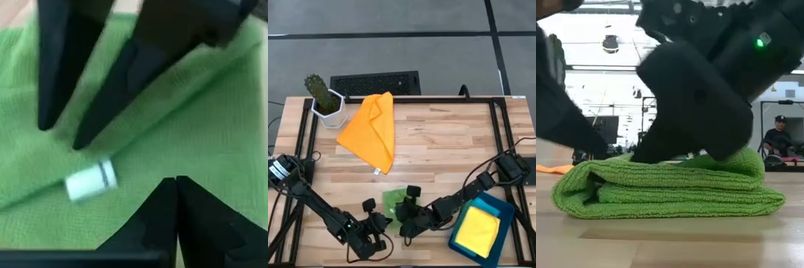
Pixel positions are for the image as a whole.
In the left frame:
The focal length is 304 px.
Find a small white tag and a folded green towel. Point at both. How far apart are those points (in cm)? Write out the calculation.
Small white tag: at (90, 181), depth ≈ 14.0 cm
Folded green towel: at (190, 144), depth ≈ 15.1 cm
Gap across the image ≈ 5.0 cm
Depth gap = 15.1 - 14.0 = 1.1 cm
Distance = √(gap across the image² + depth gap²) = √(5.0² + 1.1²) = 5.1 cm
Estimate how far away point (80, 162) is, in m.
0.143
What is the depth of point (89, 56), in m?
0.134
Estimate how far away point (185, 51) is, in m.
0.109
